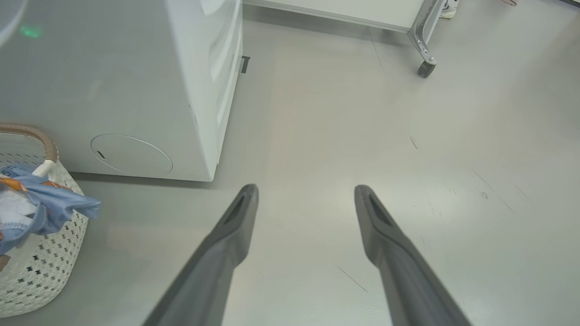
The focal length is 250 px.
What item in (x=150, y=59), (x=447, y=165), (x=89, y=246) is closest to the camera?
(x=150, y=59)

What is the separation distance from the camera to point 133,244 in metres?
0.36

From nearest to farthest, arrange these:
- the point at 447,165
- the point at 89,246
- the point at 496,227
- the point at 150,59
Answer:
the point at 150,59 → the point at 89,246 → the point at 496,227 → the point at 447,165

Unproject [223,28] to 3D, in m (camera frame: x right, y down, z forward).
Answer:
(-0.107, -0.217, 0.421)

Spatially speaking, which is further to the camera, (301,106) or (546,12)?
(546,12)

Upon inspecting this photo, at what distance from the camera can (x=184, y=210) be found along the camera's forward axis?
41.0 centimetres

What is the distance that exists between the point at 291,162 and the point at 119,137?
294mm

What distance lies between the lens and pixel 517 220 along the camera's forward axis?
488 mm

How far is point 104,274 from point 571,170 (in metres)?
1.08

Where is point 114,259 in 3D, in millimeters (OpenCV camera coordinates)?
(-257, 141, 346)

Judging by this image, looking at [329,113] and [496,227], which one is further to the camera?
[329,113]

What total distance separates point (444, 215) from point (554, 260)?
0.772 feet

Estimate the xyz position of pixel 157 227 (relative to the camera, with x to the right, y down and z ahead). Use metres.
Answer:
(-0.211, 0.102, 0.385)

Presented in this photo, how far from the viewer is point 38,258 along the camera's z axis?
252 mm

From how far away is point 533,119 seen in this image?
2.486 ft

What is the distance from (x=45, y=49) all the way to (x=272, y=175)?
34.2 cm

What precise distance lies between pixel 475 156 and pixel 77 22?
76.6 centimetres

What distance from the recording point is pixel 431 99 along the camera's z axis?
0.75 metres

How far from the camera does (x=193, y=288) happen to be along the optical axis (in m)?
0.06

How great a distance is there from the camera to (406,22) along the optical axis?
2.869ft

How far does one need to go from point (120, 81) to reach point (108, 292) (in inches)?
10.84

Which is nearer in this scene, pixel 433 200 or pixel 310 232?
pixel 310 232

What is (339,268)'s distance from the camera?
381 millimetres
